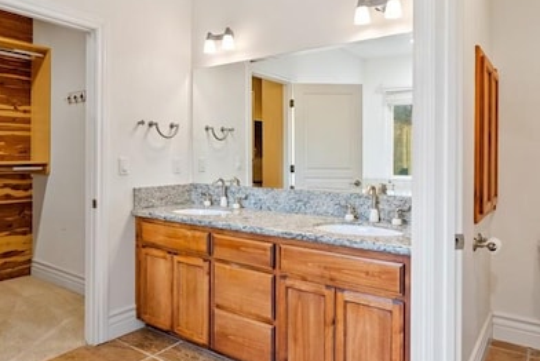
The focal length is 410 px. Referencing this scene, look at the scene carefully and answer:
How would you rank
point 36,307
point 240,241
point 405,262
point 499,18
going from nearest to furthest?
point 405,262 → point 240,241 → point 499,18 → point 36,307

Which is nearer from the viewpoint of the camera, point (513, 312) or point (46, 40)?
point (513, 312)

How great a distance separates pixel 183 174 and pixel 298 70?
3.89 feet

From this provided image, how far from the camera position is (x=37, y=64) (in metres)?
3.82

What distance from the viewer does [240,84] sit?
117 inches

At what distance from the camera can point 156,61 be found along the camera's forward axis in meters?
2.87

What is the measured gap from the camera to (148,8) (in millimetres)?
2797

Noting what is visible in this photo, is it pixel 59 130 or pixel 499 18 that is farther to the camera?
pixel 59 130

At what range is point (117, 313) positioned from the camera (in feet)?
9.02

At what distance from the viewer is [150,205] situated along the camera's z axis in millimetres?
2895

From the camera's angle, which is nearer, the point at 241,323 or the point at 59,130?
the point at 241,323

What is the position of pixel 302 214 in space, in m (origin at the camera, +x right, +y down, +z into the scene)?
(0.21, 0.21, 2.67)

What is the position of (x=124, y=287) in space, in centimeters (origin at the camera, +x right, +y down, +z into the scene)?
(-101, 73, 280)

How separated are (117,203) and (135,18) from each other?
4.19 ft

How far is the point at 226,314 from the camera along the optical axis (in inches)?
92.8

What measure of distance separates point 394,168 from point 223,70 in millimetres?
1472

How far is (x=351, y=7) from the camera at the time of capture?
238 centimetres

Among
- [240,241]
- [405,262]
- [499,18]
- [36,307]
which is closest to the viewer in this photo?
[405,262]

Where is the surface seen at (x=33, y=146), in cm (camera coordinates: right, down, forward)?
(-233, -34, 388)

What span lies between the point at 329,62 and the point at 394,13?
20.4 inches

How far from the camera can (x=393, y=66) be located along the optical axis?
237 centimetres

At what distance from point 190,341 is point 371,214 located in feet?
4.44

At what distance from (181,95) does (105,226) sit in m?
1.13
